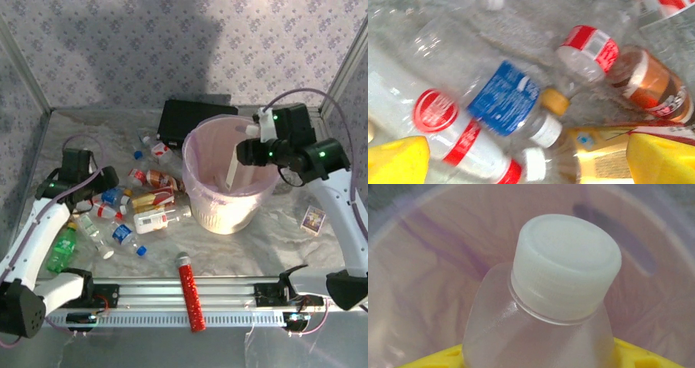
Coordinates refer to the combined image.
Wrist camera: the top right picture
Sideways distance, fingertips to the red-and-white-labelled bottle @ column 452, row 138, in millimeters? About 65 millimeters left.
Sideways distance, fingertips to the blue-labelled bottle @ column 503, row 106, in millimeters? About 20 millimeters left.
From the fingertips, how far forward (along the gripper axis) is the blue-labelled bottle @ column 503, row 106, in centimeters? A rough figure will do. I'd say 9 centimeters.
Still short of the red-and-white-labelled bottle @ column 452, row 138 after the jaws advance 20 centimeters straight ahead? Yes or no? No
